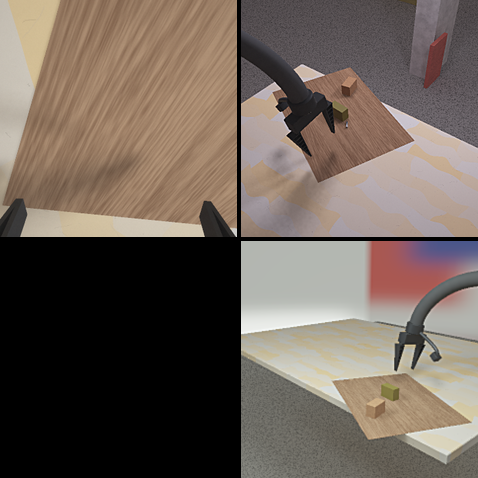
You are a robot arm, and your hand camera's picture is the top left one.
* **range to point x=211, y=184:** 24 centimetres
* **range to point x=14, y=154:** 18 centimetres
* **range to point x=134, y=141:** 19 centimetres
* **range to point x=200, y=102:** 17 centimetres
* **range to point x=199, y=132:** 19 centimetres
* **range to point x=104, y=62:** 14 centimetres
